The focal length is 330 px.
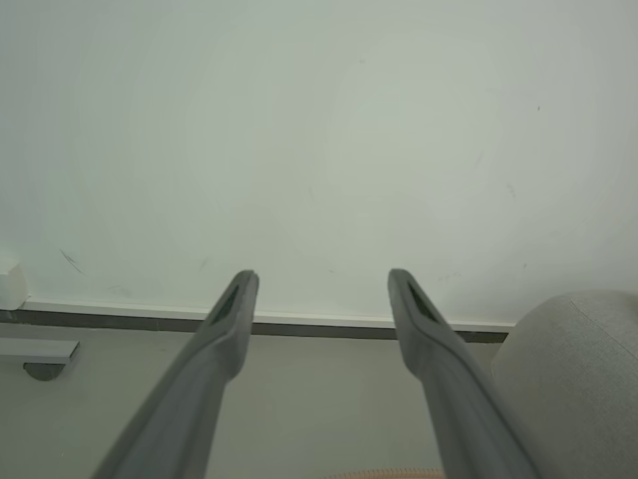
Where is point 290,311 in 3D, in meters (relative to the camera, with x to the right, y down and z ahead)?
(-0.067, 0.173, 0.769)

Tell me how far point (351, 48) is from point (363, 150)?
166mm

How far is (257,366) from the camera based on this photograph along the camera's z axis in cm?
70.6

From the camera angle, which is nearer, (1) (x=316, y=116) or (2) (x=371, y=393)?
(1) (x=316, y=116)

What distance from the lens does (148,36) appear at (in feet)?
1.614

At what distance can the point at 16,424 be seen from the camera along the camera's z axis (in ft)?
1.648

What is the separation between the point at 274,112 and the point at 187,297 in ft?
1.433

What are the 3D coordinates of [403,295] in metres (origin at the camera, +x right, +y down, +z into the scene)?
(0.025, 0.016, 0.094)

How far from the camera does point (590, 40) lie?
0.567m

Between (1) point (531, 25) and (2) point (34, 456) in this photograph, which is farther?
(1) point (531, 25)

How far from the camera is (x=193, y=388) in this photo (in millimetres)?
65

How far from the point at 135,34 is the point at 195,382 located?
0.599 m

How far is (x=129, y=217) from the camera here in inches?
24.21

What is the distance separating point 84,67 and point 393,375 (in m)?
0.839

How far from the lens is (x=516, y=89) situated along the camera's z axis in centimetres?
59.4

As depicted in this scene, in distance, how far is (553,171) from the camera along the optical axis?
26.79 inches

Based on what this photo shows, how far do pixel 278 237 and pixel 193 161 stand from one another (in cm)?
21.5

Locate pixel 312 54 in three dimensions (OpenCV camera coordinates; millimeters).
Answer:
(-11, -299, 532)

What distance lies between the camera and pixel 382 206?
0.671 metres

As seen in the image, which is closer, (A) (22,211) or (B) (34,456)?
(B) (34,456)

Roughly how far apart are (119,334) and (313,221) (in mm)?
507
